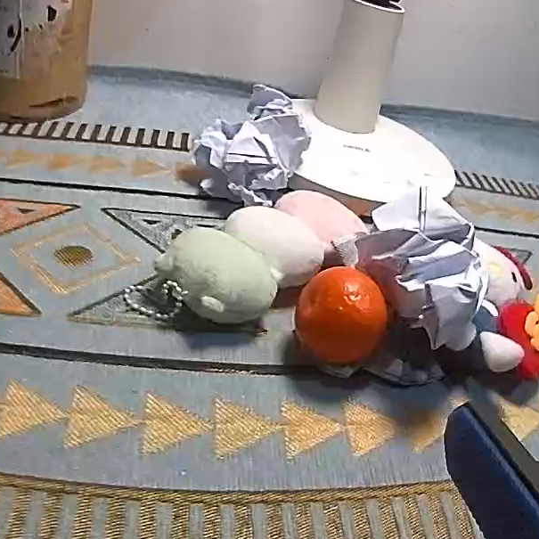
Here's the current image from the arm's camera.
If the green plush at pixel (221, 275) drifted to the left in the image, would it gain clearance from the lamp?
(A) no
(B) yes
(B)
Which direction, right or left as seen in the image, should the orange at pixel (340, 320) be nudged to get it closer to the green plush?
(A) left
(B) right
(A)
If an editor dragged the two together until they overlapped, respecting occlusion by depth, which of the lamp or the orange at pixel (340, 320) would stay fully visible?
(A) the lamp
(B) the orange
(B)
If I pad the canvas so the lamp ends up centred, which side needs no padding, left or right?
(A) left
(B) right
(A)
